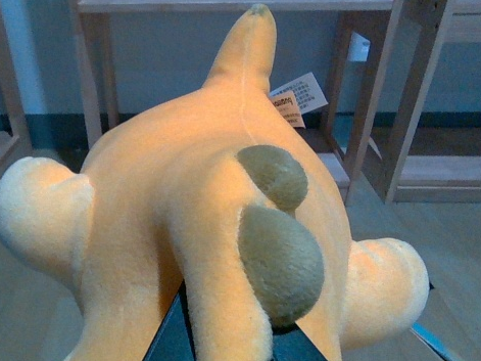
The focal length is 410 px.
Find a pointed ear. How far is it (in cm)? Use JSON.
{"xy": [246, 55], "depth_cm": 20.8}
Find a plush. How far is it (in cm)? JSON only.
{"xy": [205, 193], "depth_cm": 7.9}
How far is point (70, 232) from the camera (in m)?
0.143
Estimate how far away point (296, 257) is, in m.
0.068
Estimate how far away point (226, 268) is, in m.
0.070
